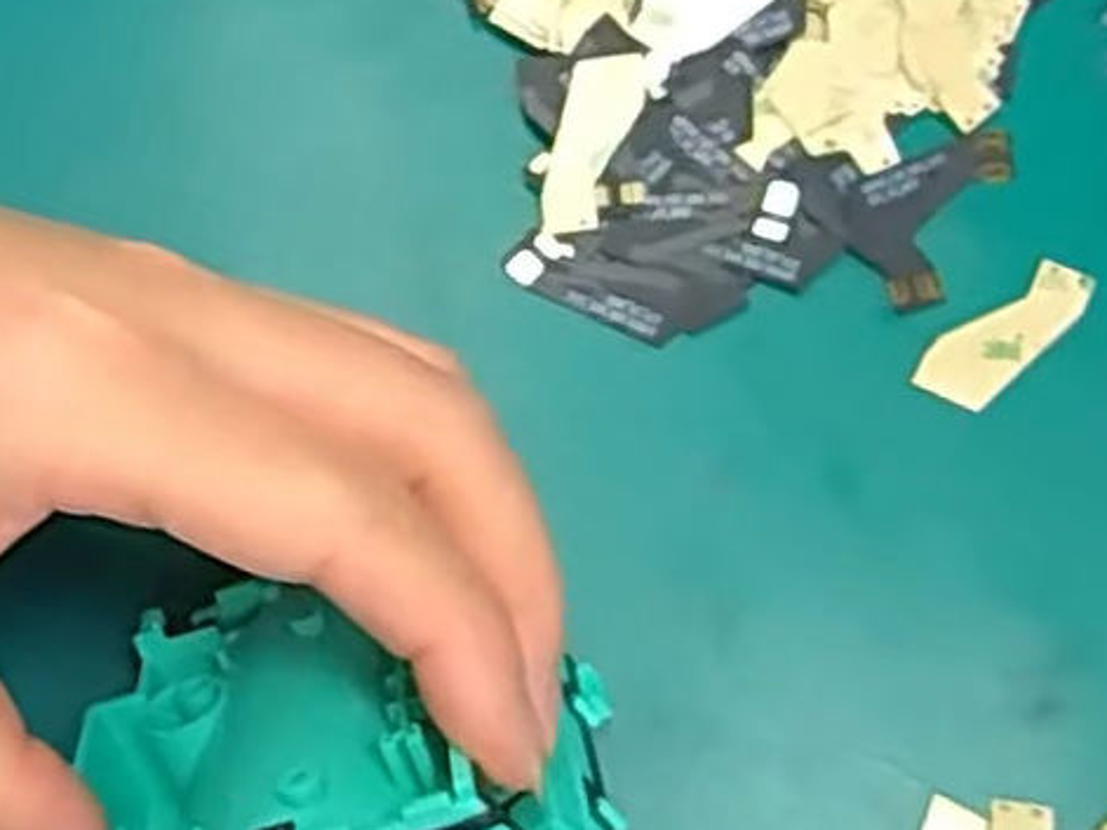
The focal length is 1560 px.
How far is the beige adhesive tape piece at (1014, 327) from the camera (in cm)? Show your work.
Opposite edges: (937, 397), (1074, 267)
Physical size: about 3.5 cm
Size in pixels = sqrt((1074 - 937)^2 + (397 - 267)^2) = 189 px
Distance = focal length * physical size / size in pixels = 1560 * 3.5 / 189 = 28.9 cm
